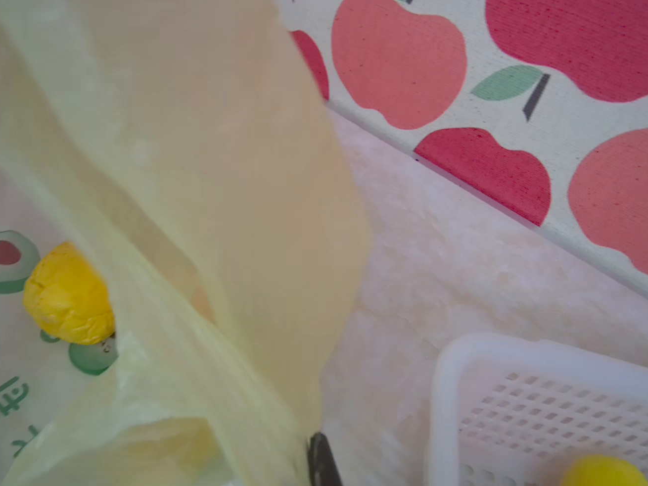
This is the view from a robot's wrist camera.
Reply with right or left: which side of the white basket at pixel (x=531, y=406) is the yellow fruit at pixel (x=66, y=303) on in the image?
left
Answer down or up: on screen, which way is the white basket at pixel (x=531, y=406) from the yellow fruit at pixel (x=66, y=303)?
down
